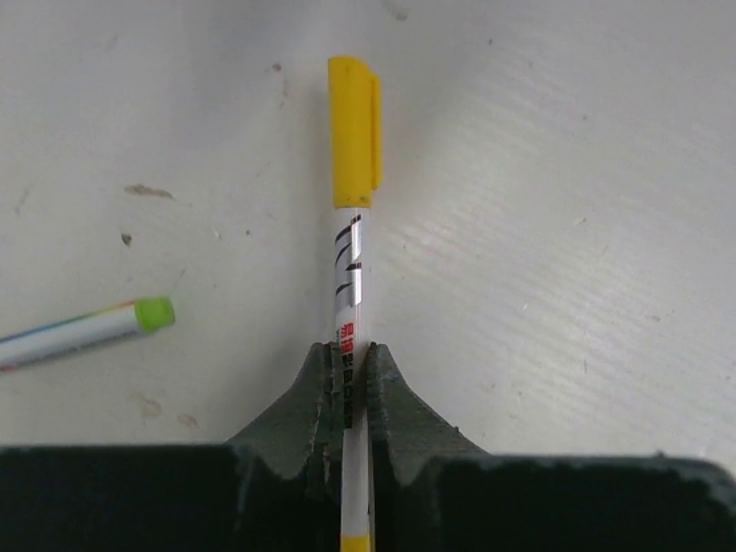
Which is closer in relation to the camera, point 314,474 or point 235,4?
point 314,474

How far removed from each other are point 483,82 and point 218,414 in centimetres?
13.3

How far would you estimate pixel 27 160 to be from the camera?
0.165m

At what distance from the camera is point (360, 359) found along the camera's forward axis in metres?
0.145

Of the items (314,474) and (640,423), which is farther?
(640,423)

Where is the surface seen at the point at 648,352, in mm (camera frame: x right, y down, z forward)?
(87, 24, 161)

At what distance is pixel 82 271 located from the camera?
0.534 ft

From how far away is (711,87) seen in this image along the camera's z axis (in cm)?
16.7

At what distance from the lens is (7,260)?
0.534 feet

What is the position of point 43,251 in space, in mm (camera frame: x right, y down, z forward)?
(-103, -8, 163)

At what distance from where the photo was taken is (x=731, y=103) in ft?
0.548

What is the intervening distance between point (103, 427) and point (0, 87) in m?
0.114

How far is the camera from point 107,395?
0.160 metres

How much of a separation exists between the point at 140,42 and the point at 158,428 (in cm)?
12.4

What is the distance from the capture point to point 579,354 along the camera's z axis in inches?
6.35

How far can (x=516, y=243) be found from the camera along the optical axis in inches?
6.45

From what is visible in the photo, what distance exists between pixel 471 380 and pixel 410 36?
4.34 inches

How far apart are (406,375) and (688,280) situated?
0.093m

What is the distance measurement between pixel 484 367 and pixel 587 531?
5.25 inches

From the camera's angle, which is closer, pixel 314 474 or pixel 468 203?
pixel 314 474

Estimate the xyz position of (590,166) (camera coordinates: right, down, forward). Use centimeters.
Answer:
(7.0, -3.4, 16.6)
